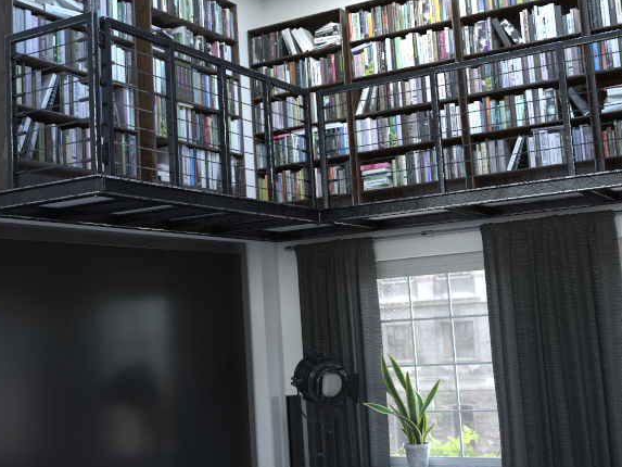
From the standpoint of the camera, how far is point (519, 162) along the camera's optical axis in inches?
261

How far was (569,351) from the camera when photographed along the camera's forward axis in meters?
6.52

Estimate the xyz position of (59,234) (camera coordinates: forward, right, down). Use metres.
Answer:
(5.86, -1.54, 0.00)

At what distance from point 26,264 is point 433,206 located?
8.34 ft

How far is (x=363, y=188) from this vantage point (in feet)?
23.8

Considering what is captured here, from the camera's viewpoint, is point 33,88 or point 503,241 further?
point 503,241

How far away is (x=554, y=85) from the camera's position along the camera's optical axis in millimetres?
6643

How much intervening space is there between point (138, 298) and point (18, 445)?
4.46ft

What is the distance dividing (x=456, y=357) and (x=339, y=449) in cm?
114

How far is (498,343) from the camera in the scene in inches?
268

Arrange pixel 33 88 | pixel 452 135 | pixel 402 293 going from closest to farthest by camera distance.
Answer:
1. pixel 33 88
2. pixel 452 135
3. pixel 402 293

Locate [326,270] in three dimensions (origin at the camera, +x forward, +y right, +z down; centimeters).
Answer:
(750, 12, 29)

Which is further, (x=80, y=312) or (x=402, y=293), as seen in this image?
(x=402, y=293)

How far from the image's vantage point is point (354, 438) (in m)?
7.26

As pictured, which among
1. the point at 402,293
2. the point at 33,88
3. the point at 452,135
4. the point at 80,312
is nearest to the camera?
the point at 33,88

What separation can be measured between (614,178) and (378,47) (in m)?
2.28

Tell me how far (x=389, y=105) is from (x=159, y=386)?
2617 millimetres

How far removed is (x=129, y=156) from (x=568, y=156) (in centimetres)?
266

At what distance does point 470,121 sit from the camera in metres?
6.79

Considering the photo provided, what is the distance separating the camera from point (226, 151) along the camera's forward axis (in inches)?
223

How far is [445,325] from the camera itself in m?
7.25

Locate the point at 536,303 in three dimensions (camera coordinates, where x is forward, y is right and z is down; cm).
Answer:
(664, 155, 48)

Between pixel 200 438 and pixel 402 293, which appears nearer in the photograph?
pixel 200 438
